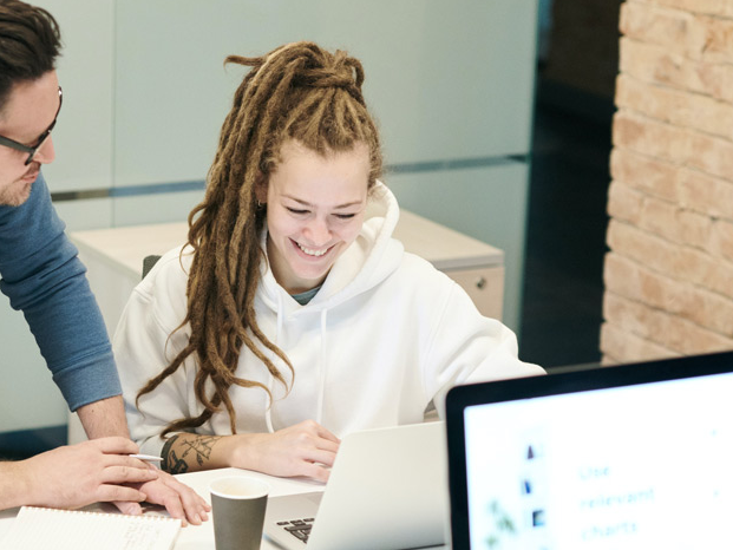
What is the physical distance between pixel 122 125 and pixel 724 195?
131 centimetres

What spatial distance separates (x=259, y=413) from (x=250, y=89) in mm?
440

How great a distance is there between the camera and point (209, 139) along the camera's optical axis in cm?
369

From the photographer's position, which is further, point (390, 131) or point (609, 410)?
point (390, 131)

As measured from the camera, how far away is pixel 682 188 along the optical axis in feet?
10.6

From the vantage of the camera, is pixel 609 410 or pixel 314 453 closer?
pixel 609 410

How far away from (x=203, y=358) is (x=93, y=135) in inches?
60.1

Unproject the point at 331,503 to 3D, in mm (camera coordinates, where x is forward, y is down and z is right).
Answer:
(1628, 231, -36)

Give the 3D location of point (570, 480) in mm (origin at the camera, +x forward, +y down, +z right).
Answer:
(1336, 168, 165)

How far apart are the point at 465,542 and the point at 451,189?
2.75 m

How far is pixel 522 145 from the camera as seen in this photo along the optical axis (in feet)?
13.3

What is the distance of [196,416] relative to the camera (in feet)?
7.11

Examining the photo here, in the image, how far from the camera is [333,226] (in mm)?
2049

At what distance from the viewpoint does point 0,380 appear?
3.62 m

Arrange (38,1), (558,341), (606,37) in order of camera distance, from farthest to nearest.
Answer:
(606,37), (558,341), (38,1)

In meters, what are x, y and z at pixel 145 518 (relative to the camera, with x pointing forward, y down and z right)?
(1.77, 0.27, -0.25)

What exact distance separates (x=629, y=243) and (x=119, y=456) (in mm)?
1784

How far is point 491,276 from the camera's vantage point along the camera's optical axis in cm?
364

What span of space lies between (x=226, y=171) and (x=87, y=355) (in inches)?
12.0

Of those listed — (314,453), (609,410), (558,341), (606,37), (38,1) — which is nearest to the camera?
(609,410)

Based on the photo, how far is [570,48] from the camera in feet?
26.1

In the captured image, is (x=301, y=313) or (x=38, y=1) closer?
(x=301, y=313)

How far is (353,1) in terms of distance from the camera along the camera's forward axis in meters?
3.72
